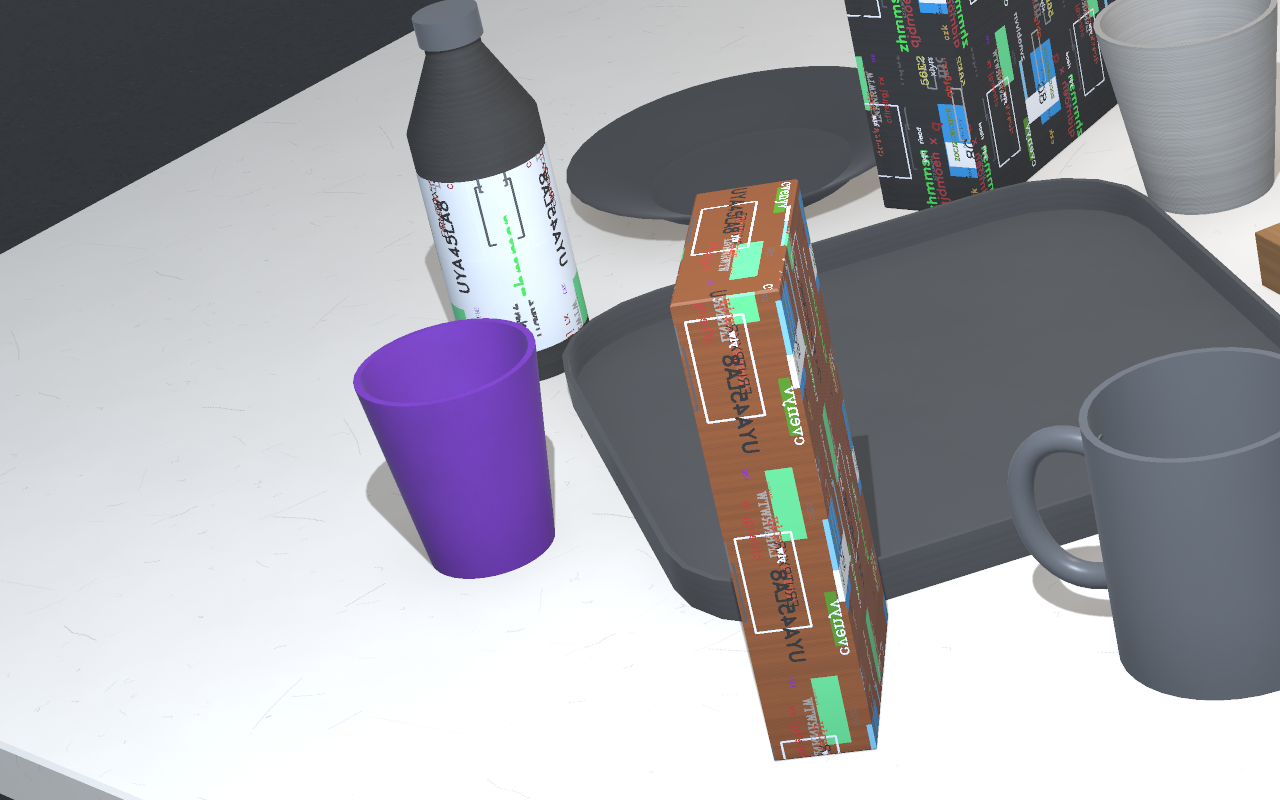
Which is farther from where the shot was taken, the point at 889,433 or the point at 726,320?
the point at 889,433

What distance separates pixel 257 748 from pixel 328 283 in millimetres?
443

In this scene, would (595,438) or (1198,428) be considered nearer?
(1198,428)

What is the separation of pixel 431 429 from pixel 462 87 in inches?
8.28

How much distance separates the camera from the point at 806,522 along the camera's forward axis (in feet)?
3.763

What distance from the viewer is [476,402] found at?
1.320 m

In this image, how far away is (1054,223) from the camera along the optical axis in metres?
1.550

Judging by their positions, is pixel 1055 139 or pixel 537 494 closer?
pixel 537 494

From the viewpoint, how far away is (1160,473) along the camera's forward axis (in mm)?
1132

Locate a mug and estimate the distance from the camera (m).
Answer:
[1178,517], 1.138 m

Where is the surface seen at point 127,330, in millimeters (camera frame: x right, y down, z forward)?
(-261, -35, 1680)

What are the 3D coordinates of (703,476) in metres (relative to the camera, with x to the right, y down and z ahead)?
(0.027, 0.032, 1.398)

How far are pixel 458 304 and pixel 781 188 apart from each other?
0.363m

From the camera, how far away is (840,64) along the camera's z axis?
1801mm

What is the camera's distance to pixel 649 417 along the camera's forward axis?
1.458 meters

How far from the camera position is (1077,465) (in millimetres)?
1337

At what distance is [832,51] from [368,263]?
303 millimetres

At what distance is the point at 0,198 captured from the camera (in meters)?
3.710
